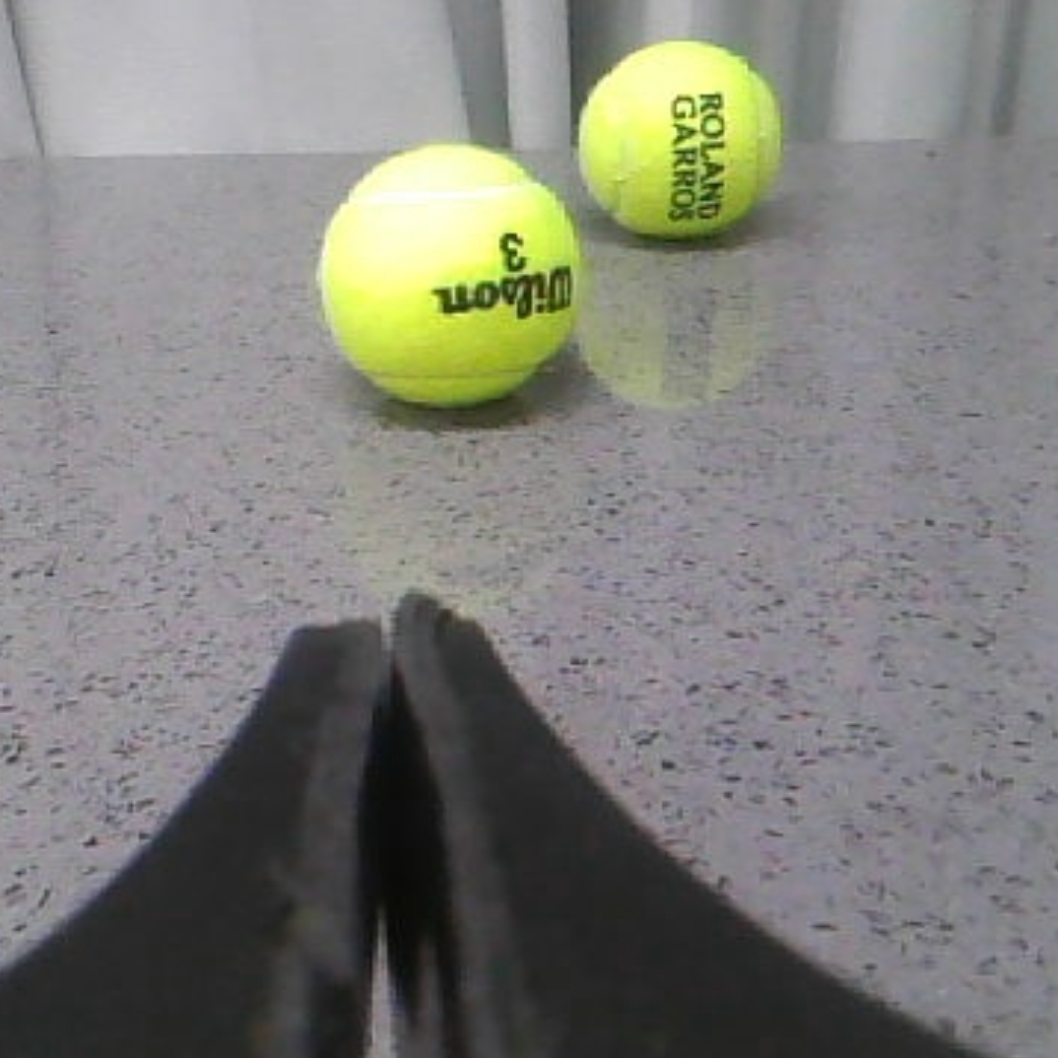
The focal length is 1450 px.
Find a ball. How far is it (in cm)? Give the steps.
Pixel: (450, 252)
Edges: (450, 146), (450, 406)
Span in pixels = 406 − 146 = 260 px
Real span ≈ 6.5 cm
Depth = focal length × real span / span in pixels = 1450 × 6.5 / 260 = 36.2 cm
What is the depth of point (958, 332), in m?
0.420
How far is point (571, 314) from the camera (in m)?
0.371
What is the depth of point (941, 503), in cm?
32.5
